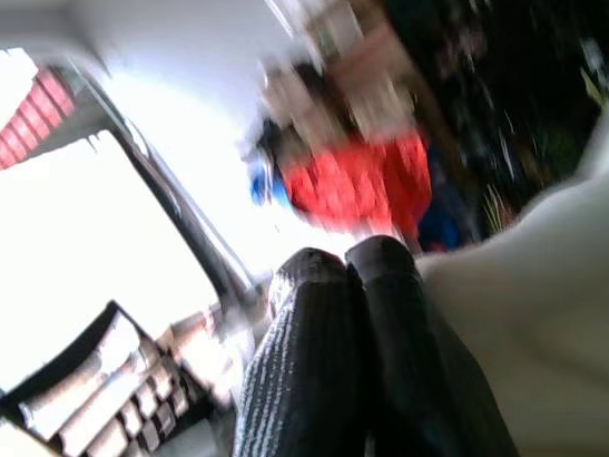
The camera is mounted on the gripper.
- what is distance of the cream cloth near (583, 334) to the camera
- It's 9.2 cm away.
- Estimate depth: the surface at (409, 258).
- That's 8.3 cm.
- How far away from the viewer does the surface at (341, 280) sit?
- Looks like 7.4 cm.
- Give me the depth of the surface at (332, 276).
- That's 7.4 cm.
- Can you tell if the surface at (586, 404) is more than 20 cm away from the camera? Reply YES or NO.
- NO
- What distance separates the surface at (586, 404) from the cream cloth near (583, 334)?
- Looks like 1.3 cm.
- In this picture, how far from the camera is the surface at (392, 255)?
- Somewhere near 8.1 cm.
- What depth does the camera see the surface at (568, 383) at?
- 8.9 cm.
